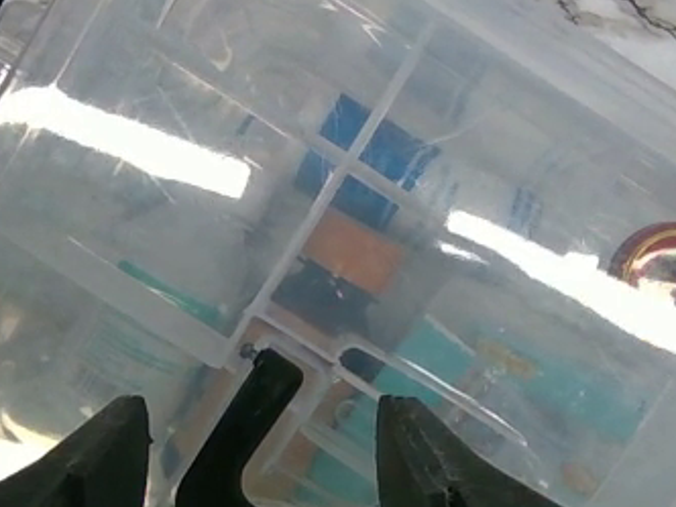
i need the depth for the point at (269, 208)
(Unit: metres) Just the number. 0.152
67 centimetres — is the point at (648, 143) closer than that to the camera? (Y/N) Y
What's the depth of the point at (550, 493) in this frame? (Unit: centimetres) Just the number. 15.5
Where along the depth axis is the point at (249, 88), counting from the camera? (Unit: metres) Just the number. 0.151
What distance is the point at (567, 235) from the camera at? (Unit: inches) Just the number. 6.1
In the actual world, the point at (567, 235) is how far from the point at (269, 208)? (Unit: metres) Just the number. 0.057
